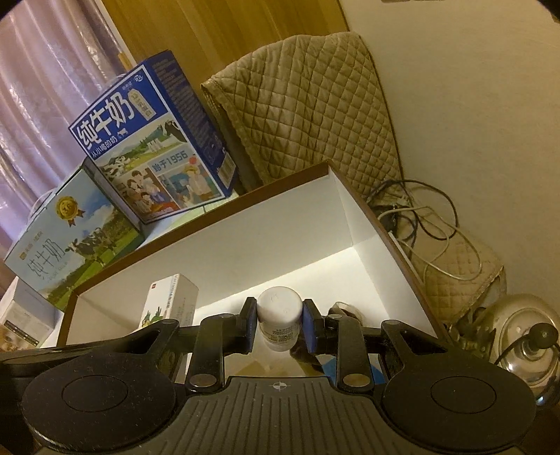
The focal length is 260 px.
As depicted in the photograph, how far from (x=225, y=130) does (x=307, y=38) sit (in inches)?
11.25

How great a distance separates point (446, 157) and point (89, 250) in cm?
83.0

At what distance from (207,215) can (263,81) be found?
38.7 centimetres

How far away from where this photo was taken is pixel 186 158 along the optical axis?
397 millimetres

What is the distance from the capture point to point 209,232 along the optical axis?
23.9cm

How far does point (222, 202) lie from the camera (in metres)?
0.46

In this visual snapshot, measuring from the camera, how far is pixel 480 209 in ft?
1.67

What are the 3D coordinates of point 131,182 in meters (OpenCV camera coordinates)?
(-0.284, -0.115, 0.437)

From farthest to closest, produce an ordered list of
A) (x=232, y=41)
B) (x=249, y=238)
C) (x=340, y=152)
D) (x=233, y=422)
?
(x=340, y=152) > (x=232, y=41) > (x=249, y=238) > (x=233, y=422)

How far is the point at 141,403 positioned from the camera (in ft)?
0.15

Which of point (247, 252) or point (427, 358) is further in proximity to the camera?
point (247, 252)

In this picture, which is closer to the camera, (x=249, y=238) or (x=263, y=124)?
(x=249, y=238)

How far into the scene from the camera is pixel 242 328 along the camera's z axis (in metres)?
0.10

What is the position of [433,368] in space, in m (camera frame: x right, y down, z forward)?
(0.042, 0.034, 0.056)

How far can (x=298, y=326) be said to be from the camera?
13.1cm

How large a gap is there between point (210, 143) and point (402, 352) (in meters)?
0.44

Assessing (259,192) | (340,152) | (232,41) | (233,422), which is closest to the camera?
(233,422)

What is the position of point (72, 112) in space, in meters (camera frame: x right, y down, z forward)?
(-1.029, -0.649, 0.875)

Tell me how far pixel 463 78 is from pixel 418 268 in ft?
1.49

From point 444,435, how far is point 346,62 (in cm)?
66.7

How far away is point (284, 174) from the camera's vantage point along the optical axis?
563 millimetres

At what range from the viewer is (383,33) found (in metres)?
0.43

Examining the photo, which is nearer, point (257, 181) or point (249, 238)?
point (249, 238)
